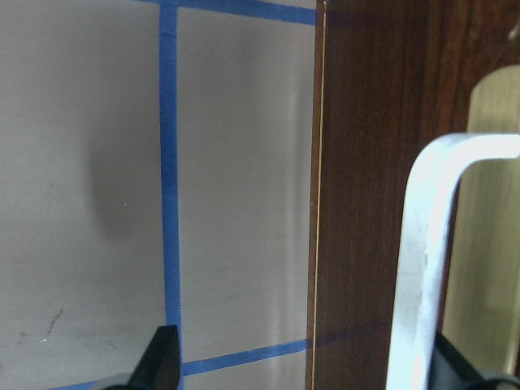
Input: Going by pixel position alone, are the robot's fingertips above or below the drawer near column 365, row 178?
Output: below
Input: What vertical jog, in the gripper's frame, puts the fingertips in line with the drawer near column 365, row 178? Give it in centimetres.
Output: up: 6.1 centimetres
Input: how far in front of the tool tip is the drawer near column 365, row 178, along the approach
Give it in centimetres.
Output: approx. 6.7 centimetres
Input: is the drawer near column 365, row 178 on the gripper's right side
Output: yes
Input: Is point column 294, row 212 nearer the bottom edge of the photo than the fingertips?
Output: no
